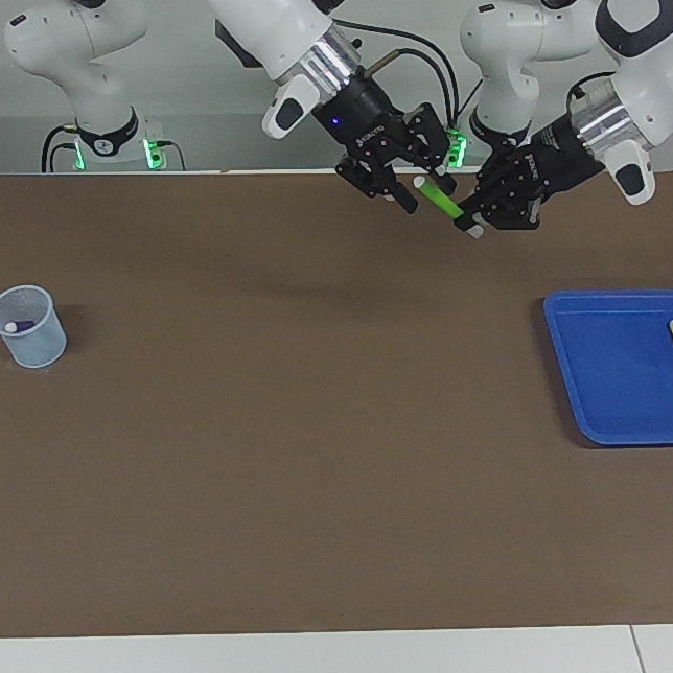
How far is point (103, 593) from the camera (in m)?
0.806
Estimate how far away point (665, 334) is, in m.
1.036
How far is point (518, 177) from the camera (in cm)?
72.8
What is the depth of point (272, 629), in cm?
78.1
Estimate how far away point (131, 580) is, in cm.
81.7
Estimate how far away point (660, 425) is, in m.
0.946
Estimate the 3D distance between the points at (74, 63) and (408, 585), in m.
0.994
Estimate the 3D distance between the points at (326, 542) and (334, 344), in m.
0.305
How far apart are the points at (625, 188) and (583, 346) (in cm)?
41.9
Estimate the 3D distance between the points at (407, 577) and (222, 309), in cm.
49.1
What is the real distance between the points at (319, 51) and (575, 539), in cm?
69.5
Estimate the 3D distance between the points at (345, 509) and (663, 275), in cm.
69.4
